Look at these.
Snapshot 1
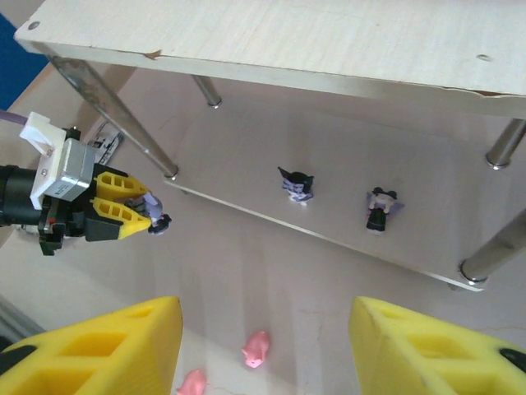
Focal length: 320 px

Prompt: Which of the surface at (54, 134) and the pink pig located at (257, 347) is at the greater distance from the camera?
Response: the pink pig located at (257, 347)

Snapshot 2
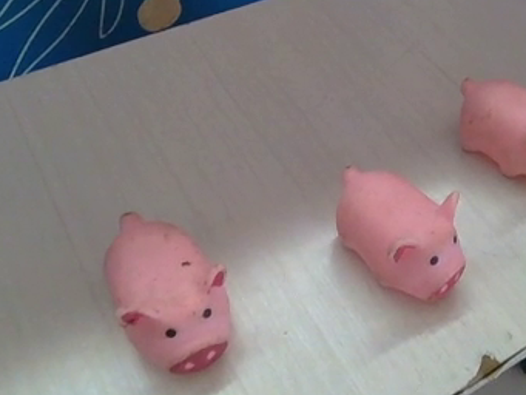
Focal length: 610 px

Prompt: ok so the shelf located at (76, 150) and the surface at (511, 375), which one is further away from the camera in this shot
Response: the surface at (511, 375)

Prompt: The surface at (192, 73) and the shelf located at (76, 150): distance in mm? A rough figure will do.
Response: about 59 mm

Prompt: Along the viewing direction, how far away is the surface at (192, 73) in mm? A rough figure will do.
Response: about 264 mm

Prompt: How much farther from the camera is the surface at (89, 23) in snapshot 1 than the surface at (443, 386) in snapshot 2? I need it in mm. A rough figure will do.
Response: 113 mm

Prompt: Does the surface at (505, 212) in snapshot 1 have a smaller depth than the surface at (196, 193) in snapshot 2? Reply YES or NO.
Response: NO

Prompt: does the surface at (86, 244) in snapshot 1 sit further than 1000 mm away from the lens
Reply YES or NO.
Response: NO

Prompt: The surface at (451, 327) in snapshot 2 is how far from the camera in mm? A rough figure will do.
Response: about 192 mm

